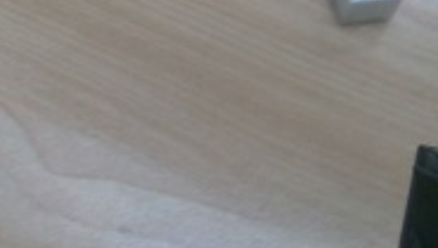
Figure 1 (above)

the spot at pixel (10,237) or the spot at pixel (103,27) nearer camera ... the spot at pixel (10,237)
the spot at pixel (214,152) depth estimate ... 15.1 centimeters
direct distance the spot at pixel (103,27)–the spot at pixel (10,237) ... 7.7 centimeters
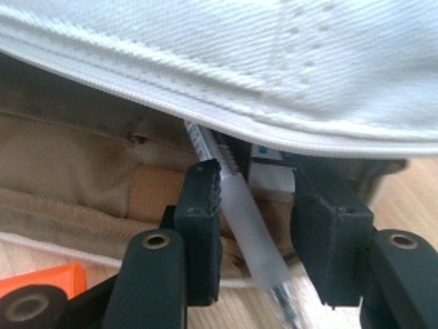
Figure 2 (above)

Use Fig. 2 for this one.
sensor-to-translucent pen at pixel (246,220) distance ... 9.6 centimeters
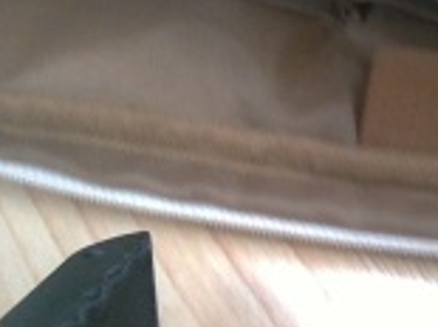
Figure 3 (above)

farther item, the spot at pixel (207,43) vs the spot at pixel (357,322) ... the spot at pixel (207,43)
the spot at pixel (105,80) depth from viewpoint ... 13.3 centimeters
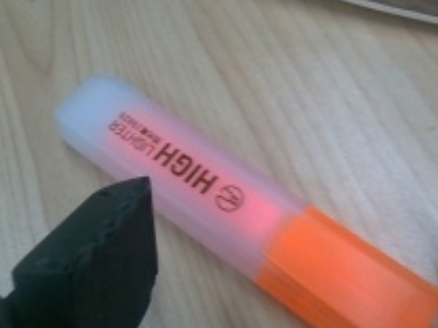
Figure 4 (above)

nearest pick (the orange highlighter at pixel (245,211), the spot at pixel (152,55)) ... the orange highlighter at pixel (245,211)
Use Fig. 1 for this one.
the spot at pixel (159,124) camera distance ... 15.3 centimeters
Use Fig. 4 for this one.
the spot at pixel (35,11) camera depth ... 18.8 centimeters
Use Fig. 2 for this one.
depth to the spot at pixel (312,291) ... 12.1 centimeters
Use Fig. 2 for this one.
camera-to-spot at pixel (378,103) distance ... 6.2 centimeters
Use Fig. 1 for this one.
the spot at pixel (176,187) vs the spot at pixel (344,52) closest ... the spot at pixel (176,187)
